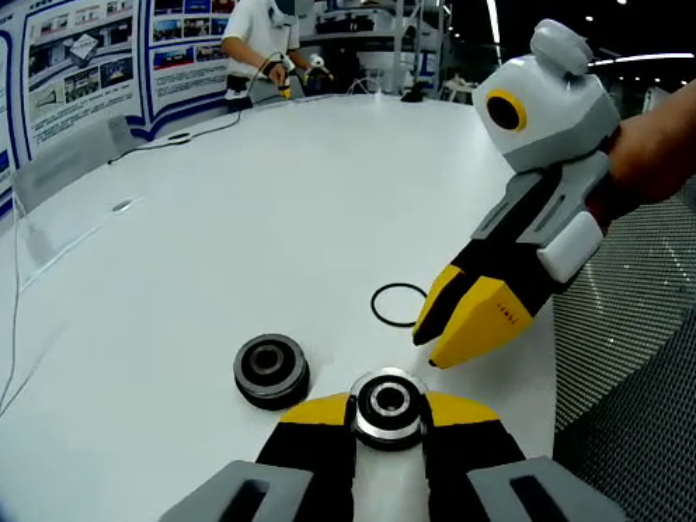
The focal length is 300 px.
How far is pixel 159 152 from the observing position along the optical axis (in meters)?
0.682

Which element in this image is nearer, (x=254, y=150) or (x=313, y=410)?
(x=313, y=410)

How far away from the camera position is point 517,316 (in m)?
0.114

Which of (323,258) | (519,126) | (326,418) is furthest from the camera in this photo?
(323,258)

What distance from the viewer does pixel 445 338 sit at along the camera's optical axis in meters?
0.125

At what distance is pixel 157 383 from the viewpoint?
156mm

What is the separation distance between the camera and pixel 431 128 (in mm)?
724

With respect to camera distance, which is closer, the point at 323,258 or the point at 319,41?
the point at 323,258

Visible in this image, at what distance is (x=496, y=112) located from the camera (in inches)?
5.36

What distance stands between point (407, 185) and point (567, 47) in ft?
0.985

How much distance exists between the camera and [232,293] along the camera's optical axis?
0.740 ft

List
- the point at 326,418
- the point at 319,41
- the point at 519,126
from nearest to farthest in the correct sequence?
the point at 326,418
the point at 519,126
the point at 319,41

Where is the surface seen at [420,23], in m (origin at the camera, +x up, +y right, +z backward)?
(2.425, 0.646, -2.246)

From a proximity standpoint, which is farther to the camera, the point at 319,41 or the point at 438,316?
the point at 319,41

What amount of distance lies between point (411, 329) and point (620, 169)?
0.165 meters

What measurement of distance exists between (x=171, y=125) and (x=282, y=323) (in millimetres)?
2472

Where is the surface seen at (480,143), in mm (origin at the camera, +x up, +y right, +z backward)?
(281, 309, -617)

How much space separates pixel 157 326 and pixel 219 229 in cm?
14.1

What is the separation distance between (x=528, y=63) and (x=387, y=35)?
7.783 ft

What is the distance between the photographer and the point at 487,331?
0.390ft

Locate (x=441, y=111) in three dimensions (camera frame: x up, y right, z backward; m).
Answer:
(0.603, 0.361, -1.044)

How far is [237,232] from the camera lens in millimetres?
302

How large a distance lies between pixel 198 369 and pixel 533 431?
20.6cm
